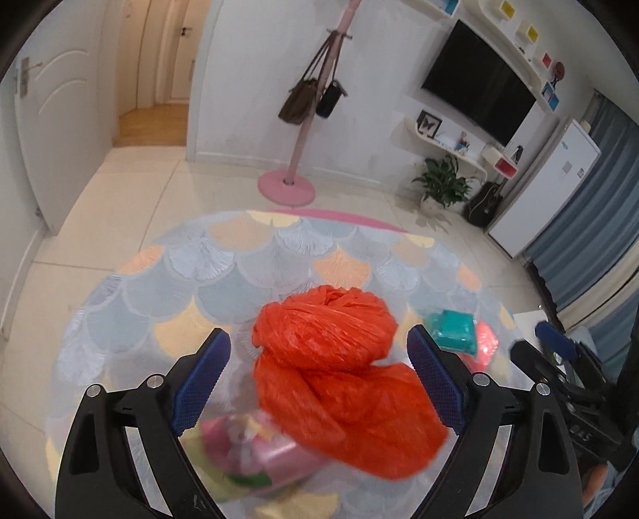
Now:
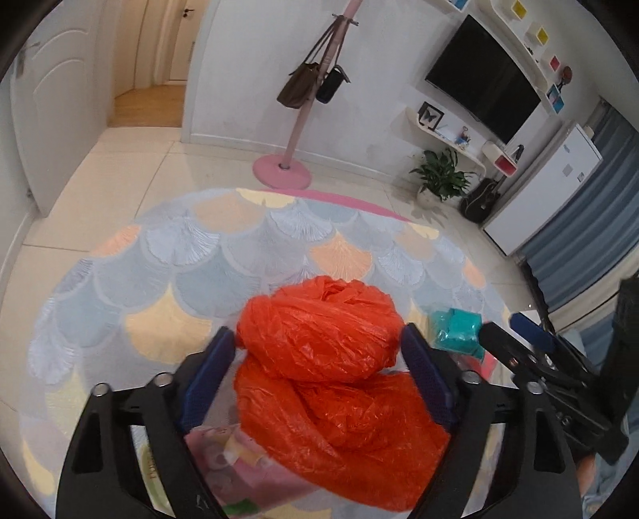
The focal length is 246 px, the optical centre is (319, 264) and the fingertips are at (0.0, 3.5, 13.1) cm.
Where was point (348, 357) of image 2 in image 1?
[345, 348]
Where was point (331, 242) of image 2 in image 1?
[332, 255]
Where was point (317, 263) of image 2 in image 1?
[320, 275]
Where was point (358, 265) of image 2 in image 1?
[357, 275]
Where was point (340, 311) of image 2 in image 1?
[338, 312]
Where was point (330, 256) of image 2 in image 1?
[332, 268]
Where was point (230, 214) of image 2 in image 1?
[242, 235]
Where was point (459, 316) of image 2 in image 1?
[451, 317]
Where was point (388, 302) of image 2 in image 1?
[381, 305]
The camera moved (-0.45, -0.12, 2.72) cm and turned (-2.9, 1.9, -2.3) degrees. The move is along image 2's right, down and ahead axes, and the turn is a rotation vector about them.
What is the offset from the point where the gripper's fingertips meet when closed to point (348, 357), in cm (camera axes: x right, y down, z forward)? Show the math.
Match in image 1: (345, 348)
Lens distortion: small
Without the rotation = (345, 348) rotated by (2.9, -1.9, 2.3) degrees = (333, 335)
Parallax in y = 335 - 357 = -22 px
Pixels from centre = 335 - 264 = 71 px
Depth = (focal length * move down - pixels from centre * move ahead) / parallax = (246 * (-0.12) - 71 * 2.72) / (-22) = (-29.52 - 193.12) / (-22) = -222.64 / (-22) = 10.1 cm
Right of the camera ~ 1.3 cm
Down from the camera ~ 4.1 cm
From the fingertips = (right, down, depth) - fingertips = (1.3, 4.1, 10.1) - (0.0, 3.5, 13.1) = (1.3, 0.6, -3.0) cm
Would the fingertips close on that exact spot? maybe
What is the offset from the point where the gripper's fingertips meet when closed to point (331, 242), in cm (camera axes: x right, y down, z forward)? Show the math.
Match in image 1: (332, 255)
Lens distortion: small
Without the rotation = (332, 255) rotated by (2.9, -1.9, 2.3) degrees = (324, 243)
Parallax in x = 324 - 331 = -7 px, too small to triangulate
Depth ~ 21.0 cm
Right of the camera = (x - centre x) * depth / focal length = (331 - 319) * 21.0 / 246 = 1.0 cm
Down from the camera = (y - centre y) * depth / focal length = (242 - 264) * 21.0 / 246 = -1.9 cm
From the fingertips = (right, down, depth) - fingertips = (1.0, -1.9, 21.0) - (0.0, 3.5, 13.1) = (1.0, -5.4, 7.9) cm
Would the fingertips close on that exact spot? no
